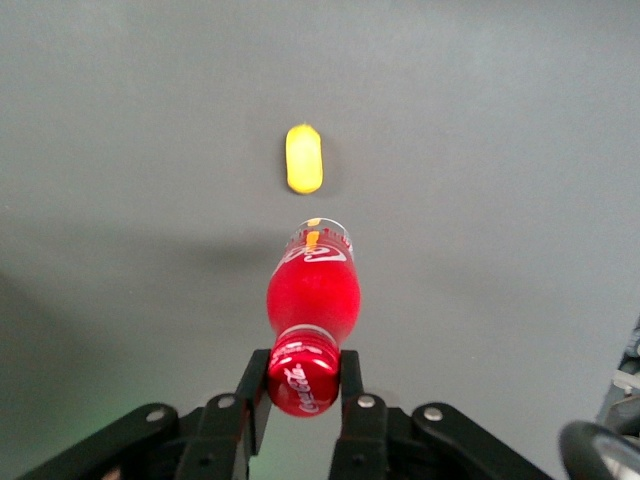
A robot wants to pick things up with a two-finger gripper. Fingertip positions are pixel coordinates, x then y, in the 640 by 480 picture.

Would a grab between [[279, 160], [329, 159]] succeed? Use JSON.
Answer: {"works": true}

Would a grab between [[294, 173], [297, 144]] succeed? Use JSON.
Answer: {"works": false, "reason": "too_narrow"}

